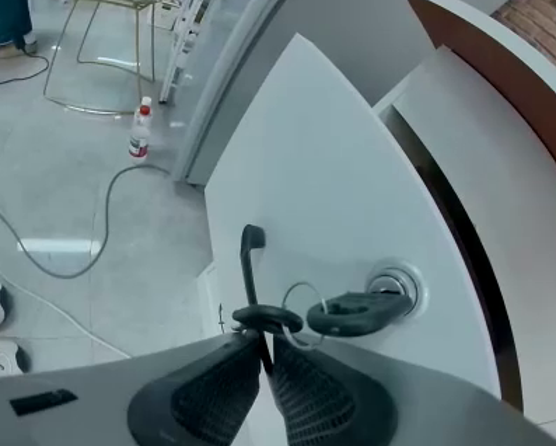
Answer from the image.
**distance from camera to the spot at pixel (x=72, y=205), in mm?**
The camera sees the spot at pixel (x=72, y=205) at a depth of 484 mm.

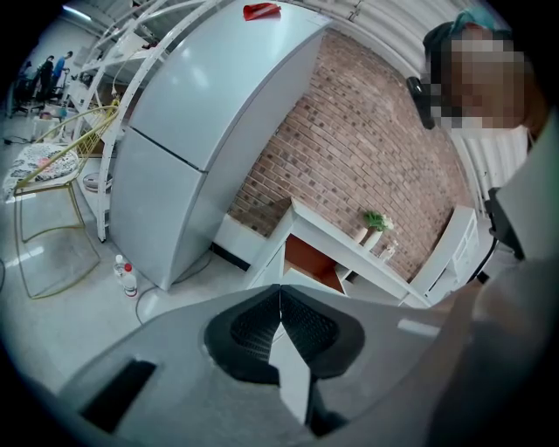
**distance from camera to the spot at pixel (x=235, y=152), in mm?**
The camera sees the spot at pixel (x=235, y=152) at a depth of 485 mm.

